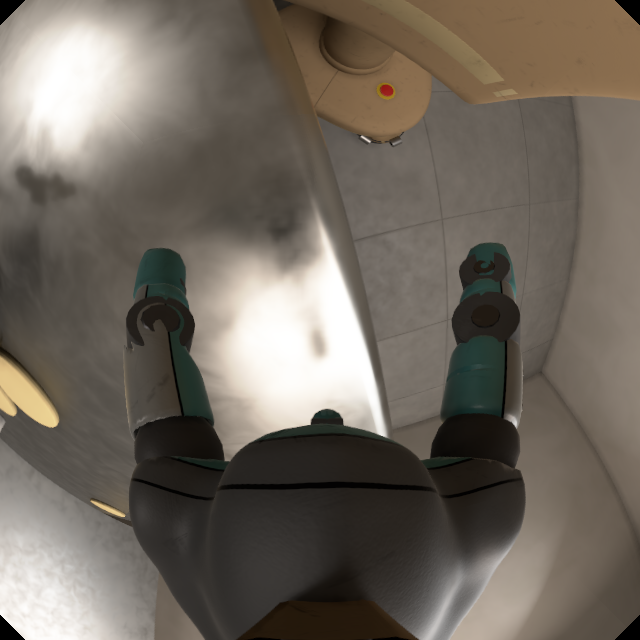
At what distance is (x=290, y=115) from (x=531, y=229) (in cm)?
134.3

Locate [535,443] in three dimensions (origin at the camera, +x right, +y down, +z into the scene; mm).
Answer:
(1404, 805, 1163)

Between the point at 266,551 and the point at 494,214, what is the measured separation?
1.232 meters

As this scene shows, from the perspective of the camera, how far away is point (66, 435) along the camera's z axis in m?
0.278

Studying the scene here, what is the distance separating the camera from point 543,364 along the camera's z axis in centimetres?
149.7

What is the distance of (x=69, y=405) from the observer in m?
0.226

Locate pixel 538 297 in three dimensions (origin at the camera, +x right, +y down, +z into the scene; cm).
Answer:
(125.6, -12.9, 113.6)

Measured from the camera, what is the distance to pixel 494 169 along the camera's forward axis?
2.520 ft

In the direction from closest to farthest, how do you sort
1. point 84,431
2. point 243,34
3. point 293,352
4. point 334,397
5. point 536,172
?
point 243,34 < point 293,352 < point 334,397 < point 84,431 < point 536,172

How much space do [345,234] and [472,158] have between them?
100.1 cm

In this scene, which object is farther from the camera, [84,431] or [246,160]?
[84,431]

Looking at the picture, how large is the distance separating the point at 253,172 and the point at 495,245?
0.121 metres

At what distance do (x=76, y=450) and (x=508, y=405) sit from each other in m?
0.633

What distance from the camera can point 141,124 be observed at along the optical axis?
93mm

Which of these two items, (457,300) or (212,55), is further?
(457,300)

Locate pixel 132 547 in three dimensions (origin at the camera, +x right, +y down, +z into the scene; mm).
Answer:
(-1085, 1316, 815)

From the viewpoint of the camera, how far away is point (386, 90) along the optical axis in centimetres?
43.8

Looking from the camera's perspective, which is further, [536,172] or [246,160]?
[536,172]

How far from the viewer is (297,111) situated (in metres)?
0.105

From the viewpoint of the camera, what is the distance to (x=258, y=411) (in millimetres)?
228

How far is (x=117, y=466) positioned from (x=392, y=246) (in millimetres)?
1058

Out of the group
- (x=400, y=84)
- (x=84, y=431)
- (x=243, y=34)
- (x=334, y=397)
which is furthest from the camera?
(x=400, y=84)

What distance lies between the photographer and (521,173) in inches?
30.13
